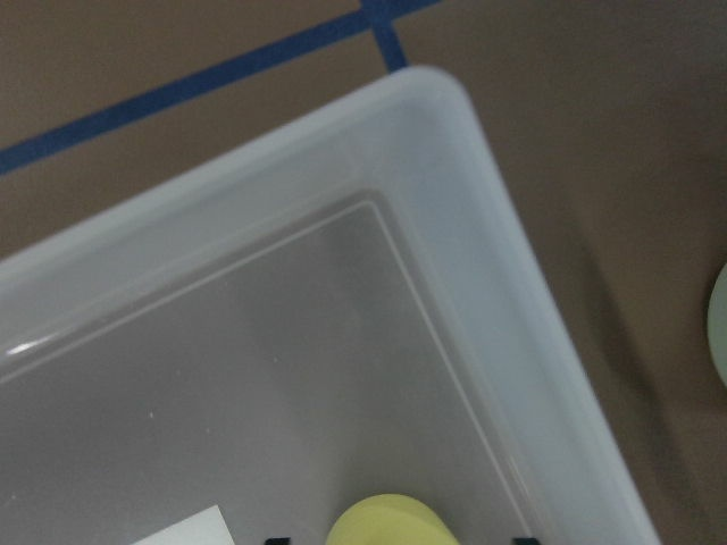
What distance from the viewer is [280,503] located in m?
0.234

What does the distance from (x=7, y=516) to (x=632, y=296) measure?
0.970 ft

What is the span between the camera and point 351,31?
240 millimetres

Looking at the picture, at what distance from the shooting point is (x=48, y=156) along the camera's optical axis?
0.742 feet

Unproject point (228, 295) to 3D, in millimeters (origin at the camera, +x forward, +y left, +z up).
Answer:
(232, 59, -9)

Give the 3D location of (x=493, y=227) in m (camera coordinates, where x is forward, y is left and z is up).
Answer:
(0.155, -0.038, 0.014)

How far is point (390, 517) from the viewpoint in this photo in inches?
8.70

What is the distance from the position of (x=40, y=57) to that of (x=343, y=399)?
0.650ft

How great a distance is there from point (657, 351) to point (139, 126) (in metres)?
0.261

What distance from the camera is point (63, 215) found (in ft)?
0.743

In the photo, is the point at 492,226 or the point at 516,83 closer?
the point at 492,226

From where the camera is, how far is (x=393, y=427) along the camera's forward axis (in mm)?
239

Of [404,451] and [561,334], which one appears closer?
[561,334]

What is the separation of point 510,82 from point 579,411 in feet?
0.512

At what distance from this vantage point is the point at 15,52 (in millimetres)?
225

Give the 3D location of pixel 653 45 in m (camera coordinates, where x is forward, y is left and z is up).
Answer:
(0.255, -0.140, 0.111)

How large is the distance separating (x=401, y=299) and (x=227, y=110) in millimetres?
114

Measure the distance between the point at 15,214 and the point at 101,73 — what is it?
71 millimetres

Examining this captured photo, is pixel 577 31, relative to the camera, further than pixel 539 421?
Yes

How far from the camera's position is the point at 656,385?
0.831 feet

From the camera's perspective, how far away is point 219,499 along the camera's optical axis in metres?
0.231

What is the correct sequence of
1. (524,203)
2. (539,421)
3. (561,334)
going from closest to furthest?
(561,334) < (539,421) < (524,203)

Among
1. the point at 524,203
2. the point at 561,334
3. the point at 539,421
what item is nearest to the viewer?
the point at 561,334
